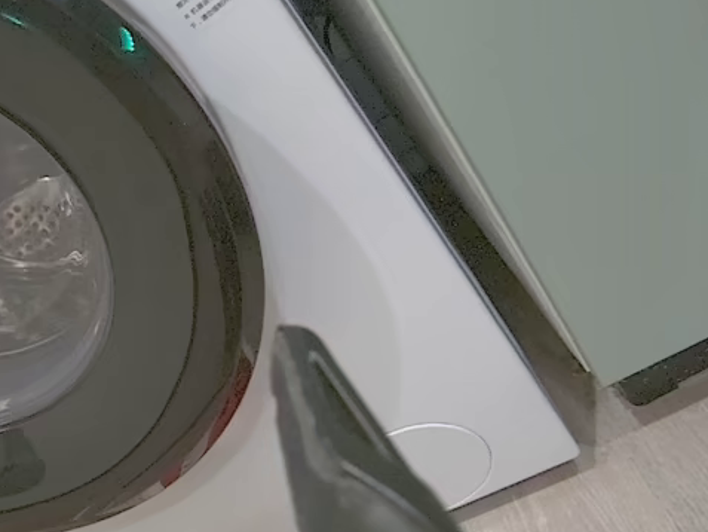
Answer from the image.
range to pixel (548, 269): 0.561 m.
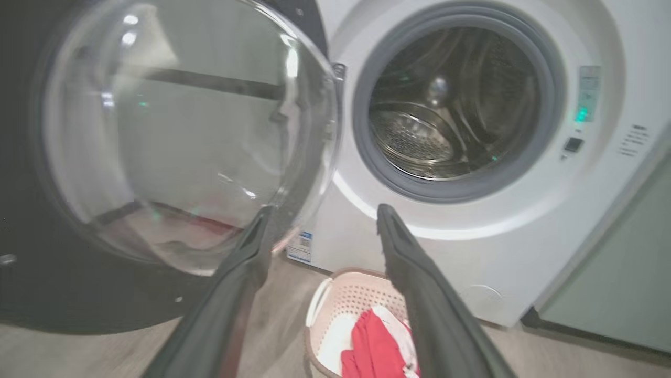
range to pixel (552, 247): 0.480 m.
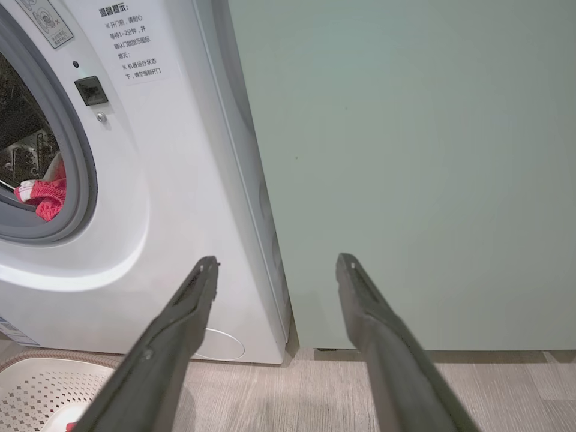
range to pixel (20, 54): 0.225 m.
